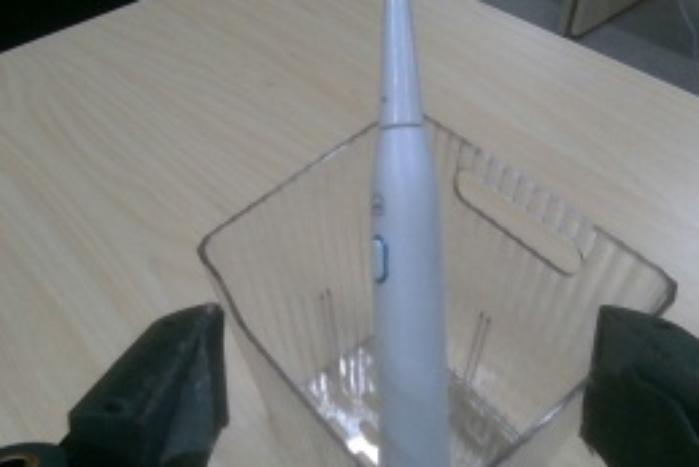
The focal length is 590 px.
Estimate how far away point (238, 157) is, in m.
0.37
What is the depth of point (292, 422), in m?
0.20
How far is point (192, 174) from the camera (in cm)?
36.4
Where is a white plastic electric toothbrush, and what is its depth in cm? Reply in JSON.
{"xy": [406, 209], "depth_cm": 19.0}
